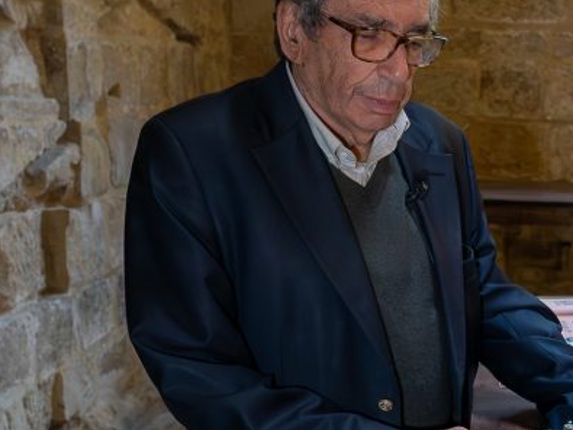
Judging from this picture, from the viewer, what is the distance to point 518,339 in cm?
163

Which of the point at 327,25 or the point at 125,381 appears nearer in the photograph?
the point at 327,25

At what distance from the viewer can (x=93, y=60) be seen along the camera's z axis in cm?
352

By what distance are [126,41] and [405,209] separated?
2.43 m

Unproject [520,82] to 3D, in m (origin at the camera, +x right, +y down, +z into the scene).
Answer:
(1.11, -0.63, 4.52)

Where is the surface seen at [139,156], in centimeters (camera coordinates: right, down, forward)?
(-22, -9, 154)

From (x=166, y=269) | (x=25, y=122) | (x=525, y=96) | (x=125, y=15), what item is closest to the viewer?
(x=166, y=269)

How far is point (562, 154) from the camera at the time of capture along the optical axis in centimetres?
450

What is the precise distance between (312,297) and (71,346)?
2109mm

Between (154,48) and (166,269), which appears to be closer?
(166,269)

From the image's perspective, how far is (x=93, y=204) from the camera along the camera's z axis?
354 centimetres

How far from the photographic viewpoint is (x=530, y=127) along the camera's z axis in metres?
4.54

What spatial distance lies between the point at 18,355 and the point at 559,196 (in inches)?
88.1

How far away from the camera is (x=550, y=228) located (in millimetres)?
4527

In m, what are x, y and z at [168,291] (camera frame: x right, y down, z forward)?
(-0.17, 0.11, 1.44)

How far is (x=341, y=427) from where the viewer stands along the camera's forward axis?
1319mm

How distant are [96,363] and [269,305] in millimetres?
2260

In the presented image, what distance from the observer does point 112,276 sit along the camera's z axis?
3722 mm

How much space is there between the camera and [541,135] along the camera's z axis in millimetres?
4530

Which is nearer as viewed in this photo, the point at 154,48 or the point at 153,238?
the point at 153,238

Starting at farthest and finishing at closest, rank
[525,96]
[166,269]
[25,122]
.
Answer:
[525,96]
[25,122]
[166,269]

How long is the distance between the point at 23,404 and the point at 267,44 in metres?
2.32

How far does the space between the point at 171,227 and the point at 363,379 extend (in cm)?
37
